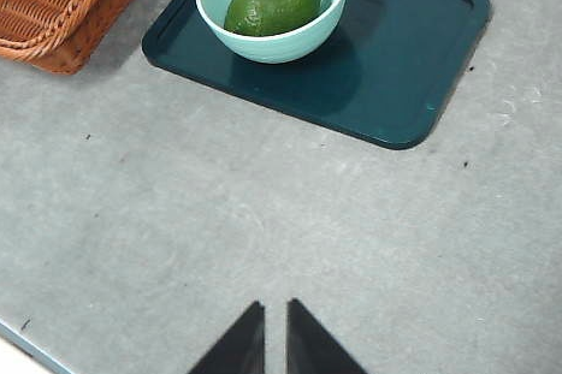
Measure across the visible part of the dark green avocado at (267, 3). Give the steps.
Real span ≈ 7.0 cm
Edges: (230, 3), (320, 3)
Apparent span = 320 − 230 = 90 px
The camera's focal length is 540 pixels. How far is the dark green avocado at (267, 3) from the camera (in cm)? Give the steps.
Distance from the camera = focal length × real span / apparent span = 540 × 7.0 / 90 = 42.0 cm
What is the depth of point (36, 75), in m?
0.502
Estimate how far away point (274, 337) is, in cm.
34.7
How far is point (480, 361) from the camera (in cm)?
31.8
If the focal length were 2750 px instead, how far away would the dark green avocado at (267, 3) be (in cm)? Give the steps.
Distance from the camera = focal length × real span / apparent span = 2750 × 7.0 / 90 = 213.9 cm
